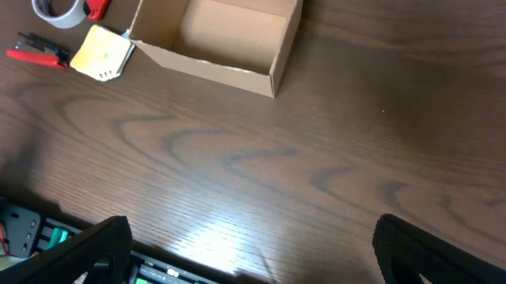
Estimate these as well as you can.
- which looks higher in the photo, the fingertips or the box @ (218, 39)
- the box @ (218, 39)
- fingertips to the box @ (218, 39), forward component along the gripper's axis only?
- 366 mm
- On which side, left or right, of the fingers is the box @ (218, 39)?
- left
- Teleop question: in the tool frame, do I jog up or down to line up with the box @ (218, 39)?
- up
